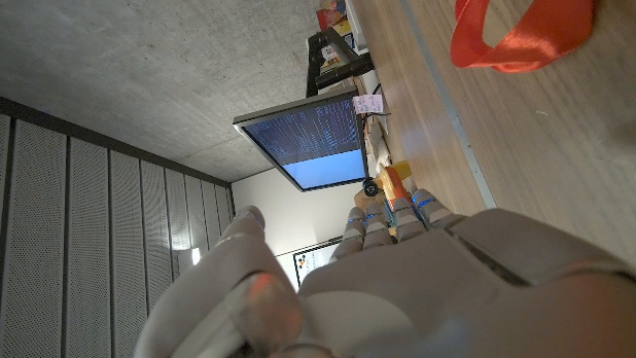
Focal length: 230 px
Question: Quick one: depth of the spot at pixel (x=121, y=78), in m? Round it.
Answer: approx. 1.21 meters

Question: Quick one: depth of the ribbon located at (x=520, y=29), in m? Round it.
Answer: approx. 0.10 meters

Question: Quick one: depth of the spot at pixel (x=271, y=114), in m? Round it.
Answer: approx. 0.66 meters

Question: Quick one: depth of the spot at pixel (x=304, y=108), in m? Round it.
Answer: approx. 0.65 meters

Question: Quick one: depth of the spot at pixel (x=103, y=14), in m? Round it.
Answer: approx. 0.96 meters

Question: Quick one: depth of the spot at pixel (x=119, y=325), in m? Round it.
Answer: approx. 1.24 meters

